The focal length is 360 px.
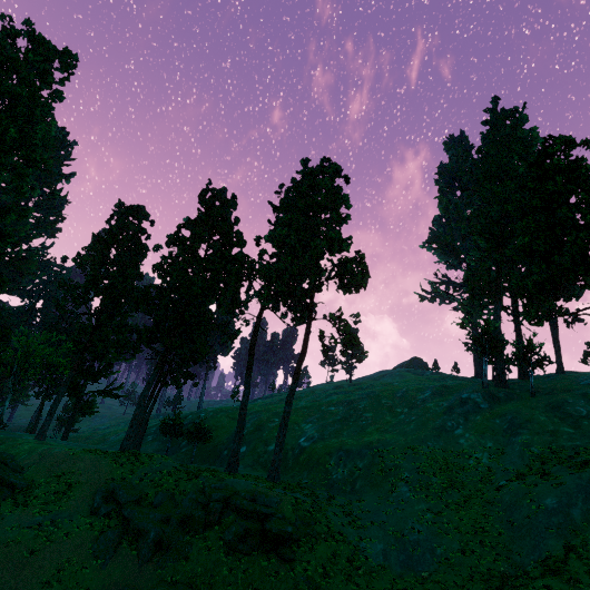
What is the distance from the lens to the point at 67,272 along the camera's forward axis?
77505 mm

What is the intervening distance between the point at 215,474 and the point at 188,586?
23.4 ft

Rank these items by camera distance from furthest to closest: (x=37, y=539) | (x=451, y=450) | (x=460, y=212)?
(x=460, y=212) > (x=451, y=450) > (x=37, y=539)

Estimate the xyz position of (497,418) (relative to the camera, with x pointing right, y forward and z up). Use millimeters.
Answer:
(21348, 37561, -12834)

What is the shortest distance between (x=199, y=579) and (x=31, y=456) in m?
20.7

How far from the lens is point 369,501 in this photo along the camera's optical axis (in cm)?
2985

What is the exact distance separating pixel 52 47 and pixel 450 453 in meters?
67.1

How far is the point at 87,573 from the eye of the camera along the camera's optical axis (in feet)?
74.1

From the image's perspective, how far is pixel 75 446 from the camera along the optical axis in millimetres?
41676

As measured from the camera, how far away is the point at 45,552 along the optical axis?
75.7 feet

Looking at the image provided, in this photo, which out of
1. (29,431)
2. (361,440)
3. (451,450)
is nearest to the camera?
(451,450)

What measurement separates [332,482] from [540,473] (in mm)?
17068

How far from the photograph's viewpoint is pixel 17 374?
46.5 meters

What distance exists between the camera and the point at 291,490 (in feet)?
95.4

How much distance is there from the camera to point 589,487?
22543 millimetres

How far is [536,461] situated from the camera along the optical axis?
29.0 meters

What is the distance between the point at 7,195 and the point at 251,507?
275 feet

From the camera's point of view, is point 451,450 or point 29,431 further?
point 29,431

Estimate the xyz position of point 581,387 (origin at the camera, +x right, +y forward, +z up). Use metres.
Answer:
(33.72, 41.26, -10.81)

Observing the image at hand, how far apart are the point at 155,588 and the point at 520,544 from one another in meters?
21.6

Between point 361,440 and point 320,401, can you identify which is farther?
point 320,401

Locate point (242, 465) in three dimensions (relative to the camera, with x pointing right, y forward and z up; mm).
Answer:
(-5764, 41300, -18893)

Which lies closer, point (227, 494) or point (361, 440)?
point (227, 494)
